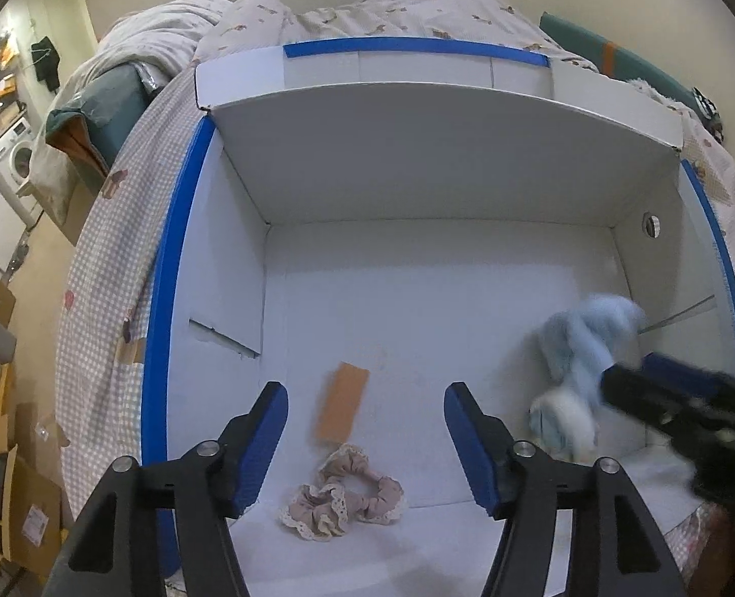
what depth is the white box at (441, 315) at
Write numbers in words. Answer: twenty-two centimetres
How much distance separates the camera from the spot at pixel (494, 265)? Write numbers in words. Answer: twenty-three centimetres
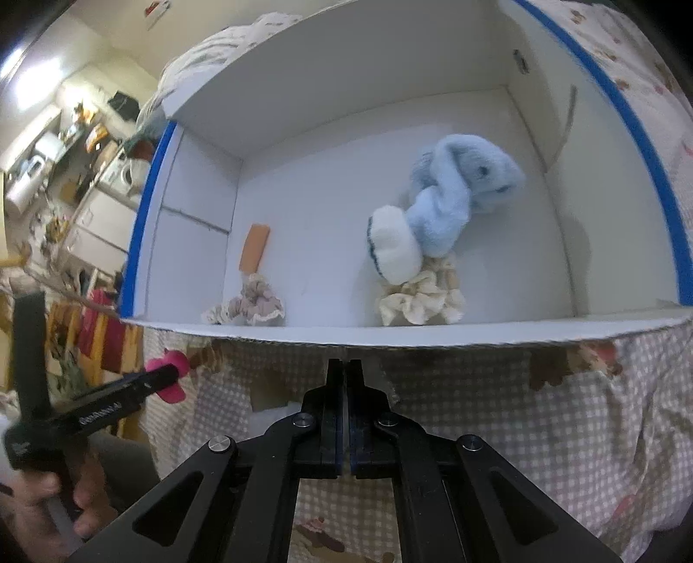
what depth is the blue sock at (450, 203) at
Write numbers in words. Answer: twelve centimetres
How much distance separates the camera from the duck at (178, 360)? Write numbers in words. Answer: twenty-one centimetres
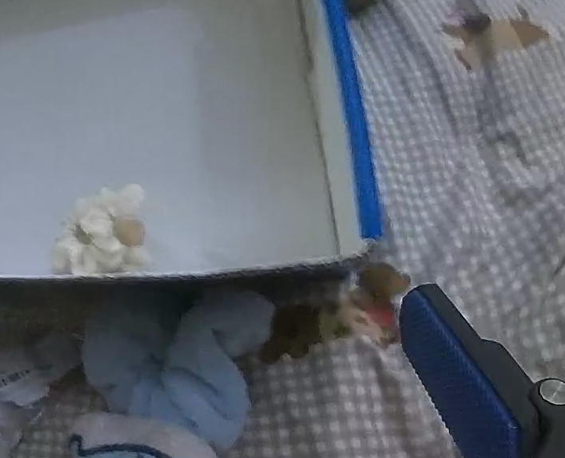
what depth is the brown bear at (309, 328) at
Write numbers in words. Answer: twenty-three centimetres
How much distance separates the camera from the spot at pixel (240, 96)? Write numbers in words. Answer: twenty-seven centimetres
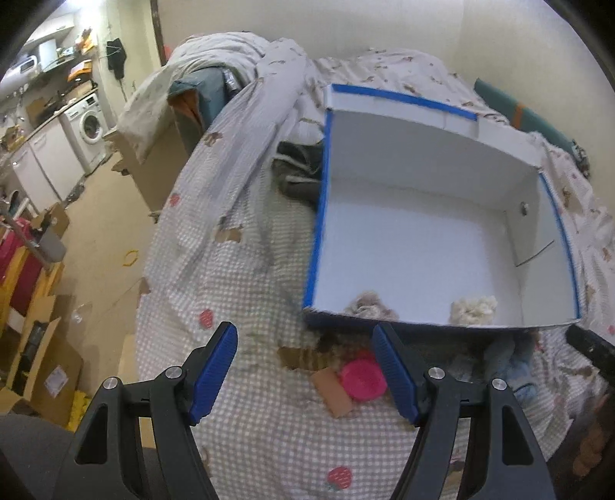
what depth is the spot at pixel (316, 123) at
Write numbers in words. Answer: fifty-six centimetres
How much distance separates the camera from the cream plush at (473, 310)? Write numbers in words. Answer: twenty-four centimetres
